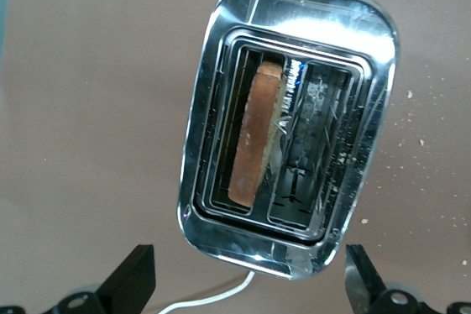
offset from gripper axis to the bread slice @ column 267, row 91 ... 0.8 centimetres to the right, then 8.2 centimetres up
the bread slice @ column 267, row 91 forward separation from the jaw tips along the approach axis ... 6.5 centimetres
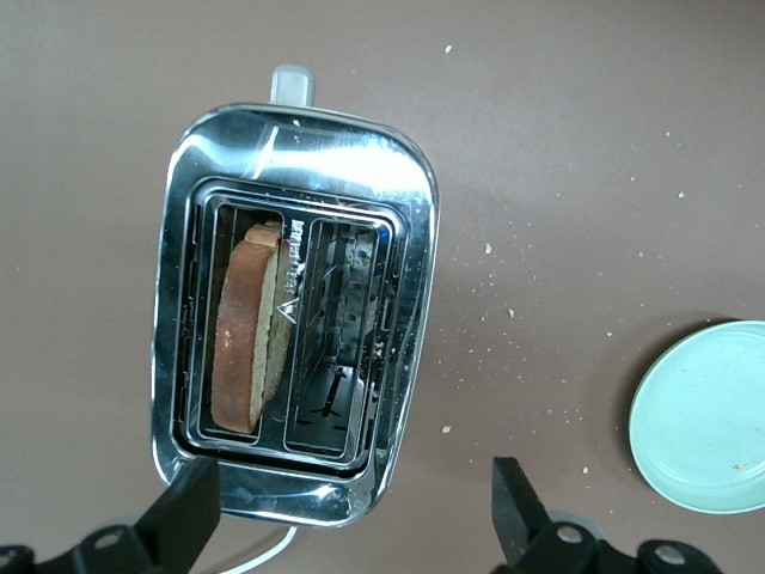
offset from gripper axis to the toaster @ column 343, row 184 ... 1.2 centimetres to the left, then 11.1 centimetres up
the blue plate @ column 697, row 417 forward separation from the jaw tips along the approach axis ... 28.7 centimetres
